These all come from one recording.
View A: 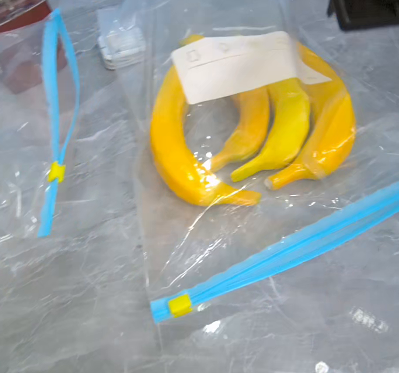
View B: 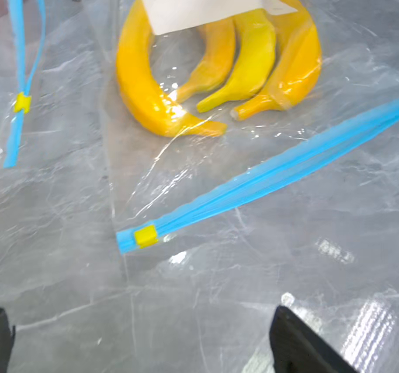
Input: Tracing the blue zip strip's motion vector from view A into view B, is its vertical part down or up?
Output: Up.
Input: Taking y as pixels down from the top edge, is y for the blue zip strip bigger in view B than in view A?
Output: No.
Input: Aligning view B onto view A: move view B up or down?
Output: Down.
